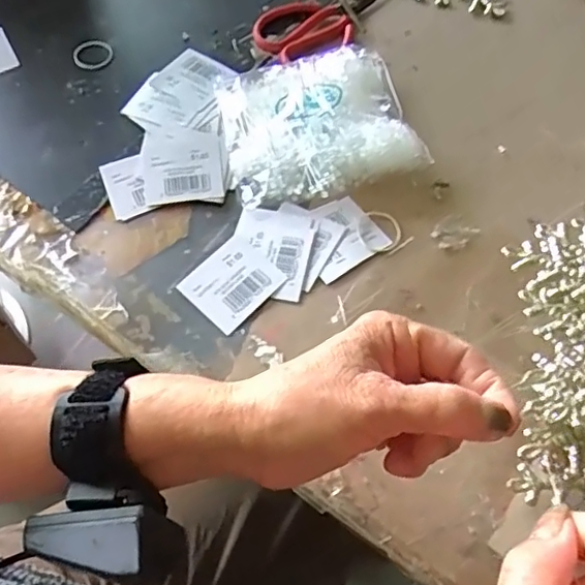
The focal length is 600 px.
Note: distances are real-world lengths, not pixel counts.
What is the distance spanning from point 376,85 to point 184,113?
5.92 inches

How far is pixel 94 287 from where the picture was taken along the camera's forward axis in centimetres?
40.5

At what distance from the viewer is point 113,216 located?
0.437 m

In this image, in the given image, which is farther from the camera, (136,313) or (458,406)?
(136,313)

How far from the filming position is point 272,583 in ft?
1.517

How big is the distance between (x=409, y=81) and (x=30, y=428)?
38.0cm

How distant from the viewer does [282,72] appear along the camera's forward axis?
0.465 m

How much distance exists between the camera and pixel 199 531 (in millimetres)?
434

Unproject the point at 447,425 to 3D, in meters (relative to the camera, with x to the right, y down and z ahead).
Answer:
(0.061, 0.052, 0.235)

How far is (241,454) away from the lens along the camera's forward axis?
24.8cm

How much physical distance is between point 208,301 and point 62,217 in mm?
131

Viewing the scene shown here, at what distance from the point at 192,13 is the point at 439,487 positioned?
0.437 m

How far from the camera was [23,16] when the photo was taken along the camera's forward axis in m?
0.563

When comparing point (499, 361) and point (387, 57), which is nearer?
point (499, 361)

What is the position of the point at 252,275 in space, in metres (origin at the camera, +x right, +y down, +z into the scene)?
(-0.027, -0.012, 0.405)

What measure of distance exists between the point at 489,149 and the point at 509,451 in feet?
0.748

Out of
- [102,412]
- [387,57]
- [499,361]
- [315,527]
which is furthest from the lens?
[387,57]

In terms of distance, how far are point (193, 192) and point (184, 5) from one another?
20.6 cm

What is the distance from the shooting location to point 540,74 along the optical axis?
1.633 ft

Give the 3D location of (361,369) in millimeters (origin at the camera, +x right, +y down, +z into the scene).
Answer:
(28, 32, 248)

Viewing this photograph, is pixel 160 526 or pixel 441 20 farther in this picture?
pixel 441 20

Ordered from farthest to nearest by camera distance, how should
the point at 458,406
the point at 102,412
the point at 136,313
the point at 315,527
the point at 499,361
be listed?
the point at 315,527
the point at 136,313
the point at 499,361
the point at 102,412
the point at 458,406

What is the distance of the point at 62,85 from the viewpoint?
50.0cm
